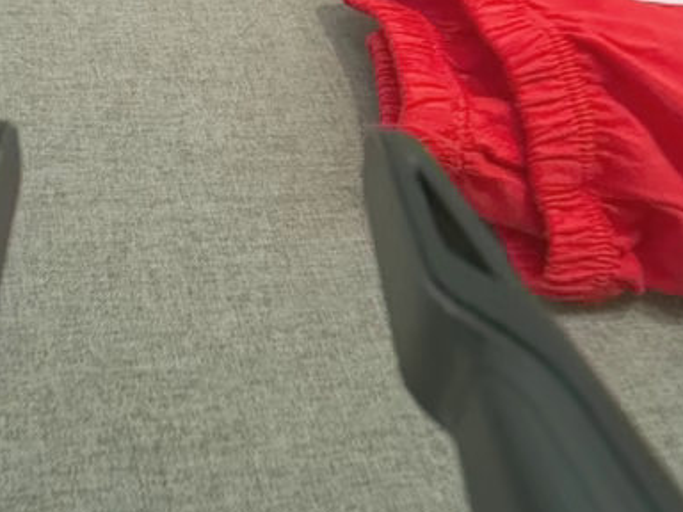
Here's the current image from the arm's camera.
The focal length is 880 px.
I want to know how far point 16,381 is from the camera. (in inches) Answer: 7.0
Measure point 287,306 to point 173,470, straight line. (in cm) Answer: 4.9
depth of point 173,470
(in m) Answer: 0.181
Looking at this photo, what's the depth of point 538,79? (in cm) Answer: 24.2
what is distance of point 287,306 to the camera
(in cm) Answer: 21.2
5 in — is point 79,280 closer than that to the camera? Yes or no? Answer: no
